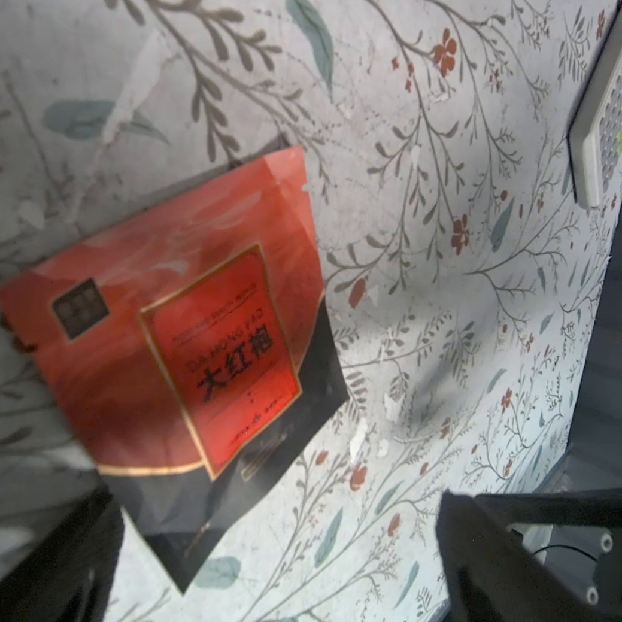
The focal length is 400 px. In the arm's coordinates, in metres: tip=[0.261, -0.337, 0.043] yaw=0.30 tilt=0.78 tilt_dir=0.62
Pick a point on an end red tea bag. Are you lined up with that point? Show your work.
End red tea bag: at (173, 321)
Where the gripper would land if it went straight down: (218, 467)
Offset right in the picture ≈ -0.011 m
Offset up in the picture ≈ 0.042 m
Picture right, in the arm's axes = (cos(yaw), sin(yaw)) = (cos(0.30), sin(0.30)) = (0.955, 0.296)
Picture up, in the arm's axes = (-sin(yaw), cos(yaw)) = (-0.296, 0.955)
Move = offset right × picture right + offset up × picture up = -0.011 × (0.955, 0.296) + 0.042 × (-0.296, 0.955) = (-0.023, 0.037) m
Target = tip + move = (0.261, -0.337) + (-0.023, 0.037) = (0.238, -0.300) m
Distance to move = √((-0.023)² + 0.037²) = 0.044 m
Lined up (within 0.02 m)? 0.044 ≥ 0.02, so no
